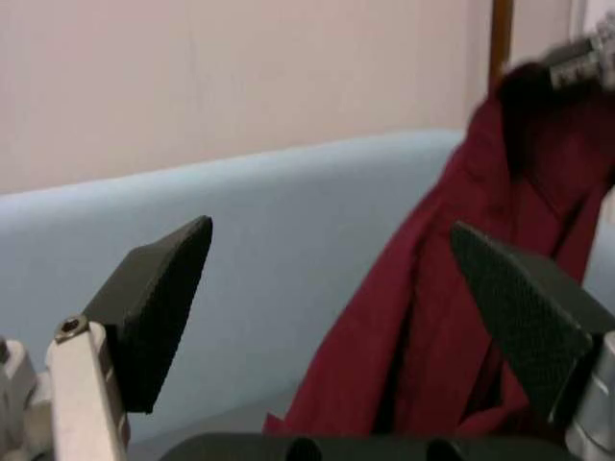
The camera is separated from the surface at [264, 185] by 62.2 centimetres.
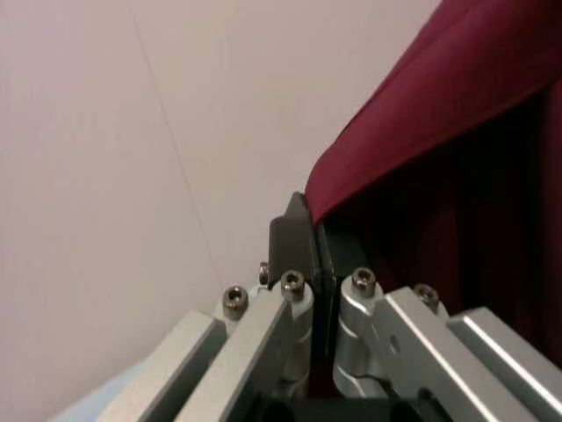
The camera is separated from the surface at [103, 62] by 48.6 centimetres.
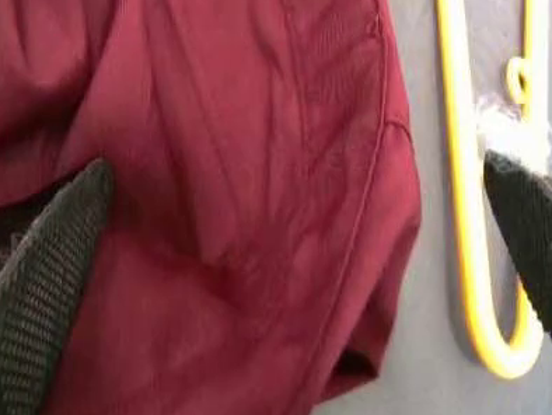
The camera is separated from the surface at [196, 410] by 12.1 centimetres.
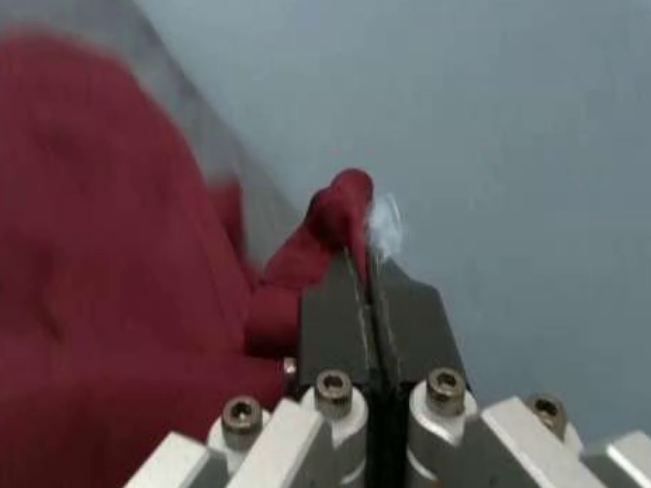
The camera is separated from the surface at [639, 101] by 40.1 centimetres.
